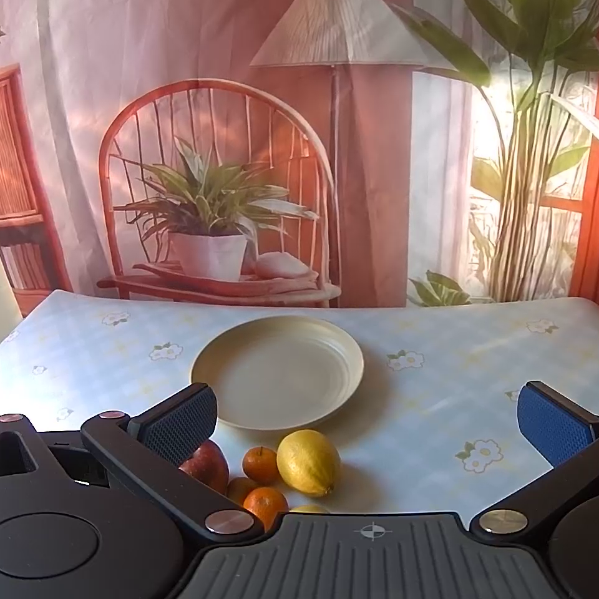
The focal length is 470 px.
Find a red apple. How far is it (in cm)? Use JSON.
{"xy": [206, 463], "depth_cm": 35.2}
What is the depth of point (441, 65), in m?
0.59
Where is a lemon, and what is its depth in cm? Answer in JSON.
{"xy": [307, 458], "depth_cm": 36.6}
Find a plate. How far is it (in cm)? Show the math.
Position in the image: (279, 374)
Edges: (191, 373), (362, 373)
Span in the image = 362 - 191 = 171 px
True span ≈ 19.3 cm
Depth = focal length * true span / span in the image = 470 * 19.3 / 171 = 53.0 cm
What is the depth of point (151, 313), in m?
0.65
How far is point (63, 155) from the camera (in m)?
0.66
